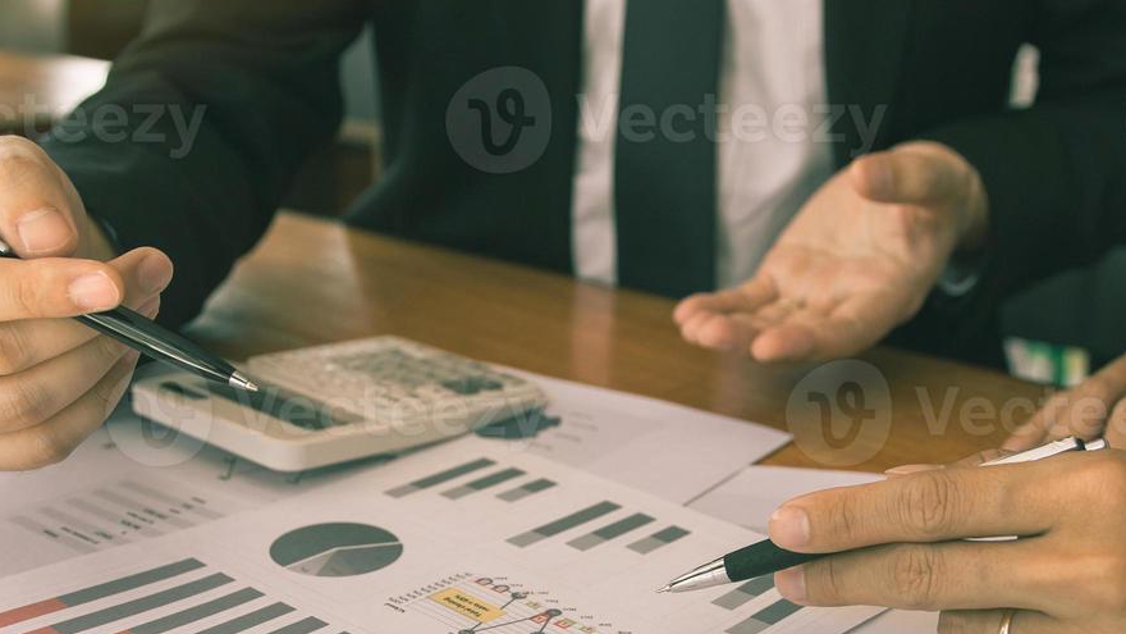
Length of the black ballpoint pen at 787,560 (longest side)? 0.128 meters
camera to the black ballpoint pen at 787,560 distance pls 0.516 meters
In three-dimensional space, how far apart are the black ballpoint pen at 787,560 and the white calculator at 338,404? 0.205 meters
